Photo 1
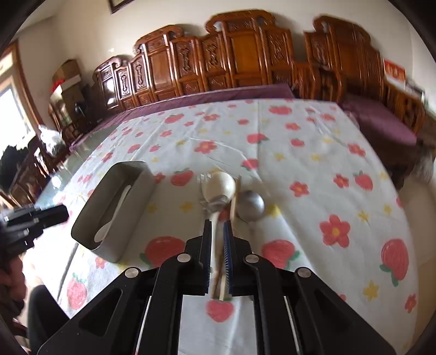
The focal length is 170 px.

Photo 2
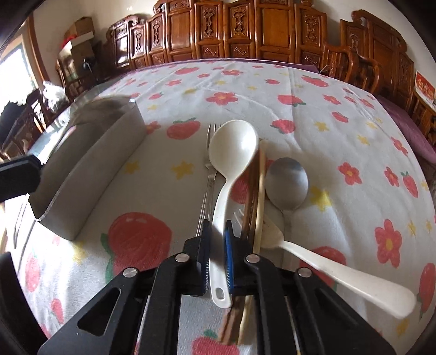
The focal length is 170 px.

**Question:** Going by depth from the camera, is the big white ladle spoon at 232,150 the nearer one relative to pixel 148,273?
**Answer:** No

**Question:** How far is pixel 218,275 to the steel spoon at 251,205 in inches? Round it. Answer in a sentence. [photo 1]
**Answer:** That's roughly 5 inches.

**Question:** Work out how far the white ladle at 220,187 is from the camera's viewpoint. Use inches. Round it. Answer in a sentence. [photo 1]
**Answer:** It's about 11 inches away.

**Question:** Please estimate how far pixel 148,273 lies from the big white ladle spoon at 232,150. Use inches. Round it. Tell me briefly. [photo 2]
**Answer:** Close to 5 inches.

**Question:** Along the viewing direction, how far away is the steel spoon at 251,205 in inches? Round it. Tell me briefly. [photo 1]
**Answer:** Roughly 10 inches.

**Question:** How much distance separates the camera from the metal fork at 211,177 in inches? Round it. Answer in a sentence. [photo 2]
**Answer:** Its depth is about 7 inches.

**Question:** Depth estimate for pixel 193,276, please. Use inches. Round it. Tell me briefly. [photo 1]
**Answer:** Looks like 3 inches.

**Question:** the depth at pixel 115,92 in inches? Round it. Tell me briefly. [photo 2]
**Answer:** Maybe 17 inches.

